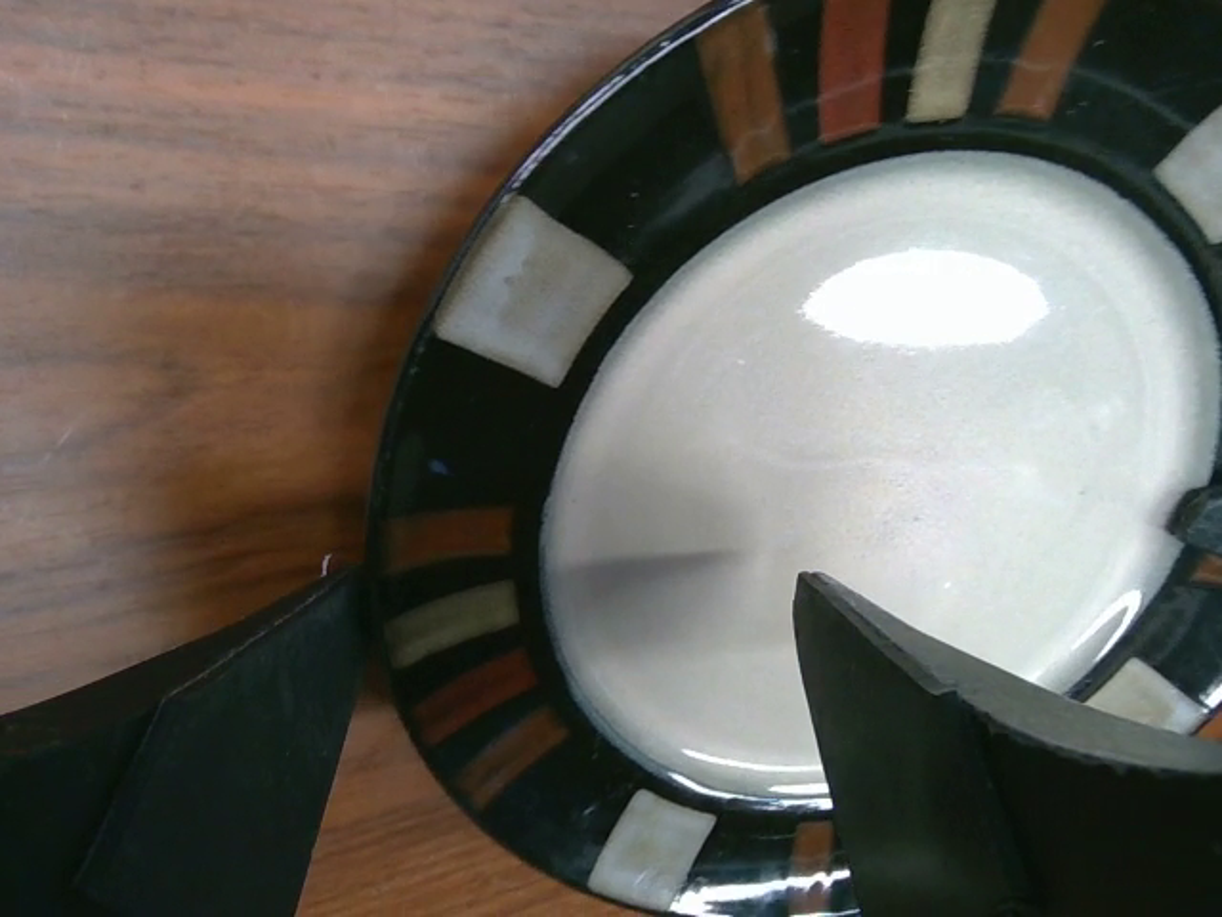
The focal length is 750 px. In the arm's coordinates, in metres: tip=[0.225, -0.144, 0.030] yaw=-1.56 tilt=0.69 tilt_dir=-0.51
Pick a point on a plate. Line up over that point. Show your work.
Plate: at (846, 295)
Spot straight below the gripper: (574, 578)
Gap right in the picture ≈ 0.056 m
Gap up in the picture ≈ 0.056 m
Picture right, in the arm's axes = (cos(yaw), sin(yaw)) = (cos(-1.56), sin(-1.56)) = (0.011, -1.000)
Picture up, in the arm's axes = (-sin(yaw), cos(yaw)) = (1.000, 0.011)
Move = gap right × picture right + gap up × picture up = 0.056 × (0.011, -1.000) + 0.056 × (1.000, 0.011) = (0.057, -0.055) m
New position = tip + move = (0.225, -0.144) + (0.057, -0.055) = (0.282, -0.199) m
Length of the move = √(0.057² + (-0.055)²) = 0.079 m
Lined up already (within 0.02 m)? 0.079 ≥ 0.02, so no
